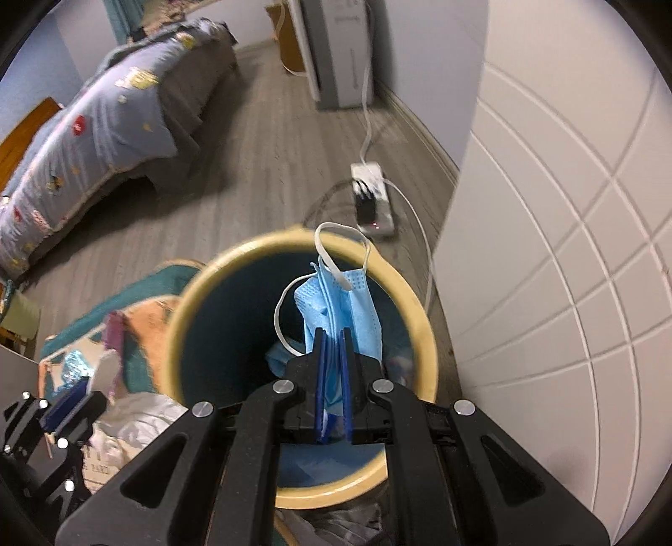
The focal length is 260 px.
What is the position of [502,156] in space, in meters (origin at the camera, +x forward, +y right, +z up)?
(0.190, 0.163, 0.114)

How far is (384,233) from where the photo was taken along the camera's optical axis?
1.792 feet

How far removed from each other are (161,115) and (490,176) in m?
0.798

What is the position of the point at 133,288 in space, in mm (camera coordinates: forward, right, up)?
(281, -276, -18)

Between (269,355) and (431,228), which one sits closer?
(269,355)

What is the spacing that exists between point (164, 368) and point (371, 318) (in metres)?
0.214

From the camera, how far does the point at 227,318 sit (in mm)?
286

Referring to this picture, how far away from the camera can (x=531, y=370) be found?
189 millimetres

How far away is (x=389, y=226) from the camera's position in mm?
540

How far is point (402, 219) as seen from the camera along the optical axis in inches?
22.65

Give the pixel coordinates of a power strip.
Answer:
[374, 197]

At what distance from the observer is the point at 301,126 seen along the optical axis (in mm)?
837

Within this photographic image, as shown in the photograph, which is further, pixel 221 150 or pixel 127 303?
pixel 221 150

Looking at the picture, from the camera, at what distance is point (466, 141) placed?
17.98 inches

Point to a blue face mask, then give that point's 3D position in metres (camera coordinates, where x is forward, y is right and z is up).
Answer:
(349, 302), at (0.140, 0.009, -0.015)

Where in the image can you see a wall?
(567, 210)

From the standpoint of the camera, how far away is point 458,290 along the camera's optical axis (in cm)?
37.1

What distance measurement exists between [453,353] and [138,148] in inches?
38.38

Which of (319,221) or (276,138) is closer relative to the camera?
(319,221)

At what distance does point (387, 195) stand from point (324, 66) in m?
0.577
